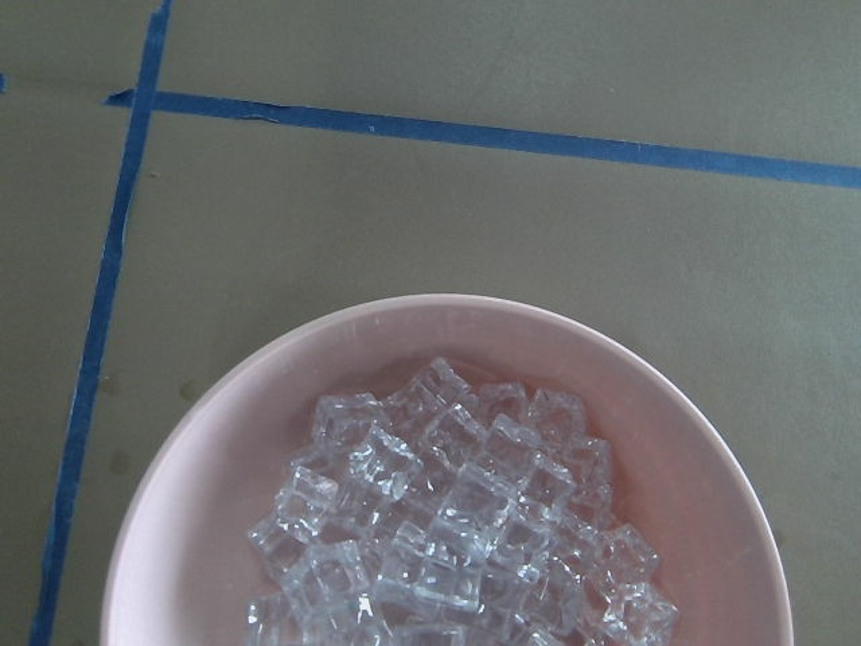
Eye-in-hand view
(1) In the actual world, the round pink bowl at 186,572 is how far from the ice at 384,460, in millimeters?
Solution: 79
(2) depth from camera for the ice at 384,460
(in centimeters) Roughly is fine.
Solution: 24
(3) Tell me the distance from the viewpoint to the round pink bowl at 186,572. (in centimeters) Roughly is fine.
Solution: 22
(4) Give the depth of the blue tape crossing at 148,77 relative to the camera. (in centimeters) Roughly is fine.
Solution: 31
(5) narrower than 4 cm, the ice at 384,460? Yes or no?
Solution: yes
